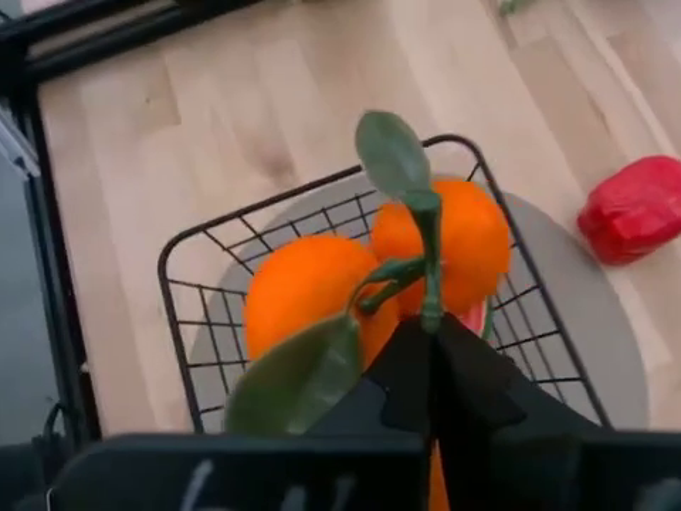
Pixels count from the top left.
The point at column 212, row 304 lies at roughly 0.43 m from the camera.
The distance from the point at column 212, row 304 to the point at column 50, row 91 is 0.31 m.
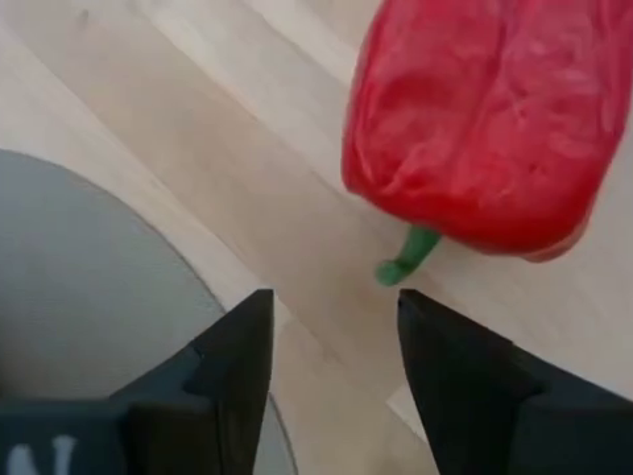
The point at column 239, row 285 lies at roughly 0.18 m from the camera.
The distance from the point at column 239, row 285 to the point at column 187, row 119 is 0.07 m.
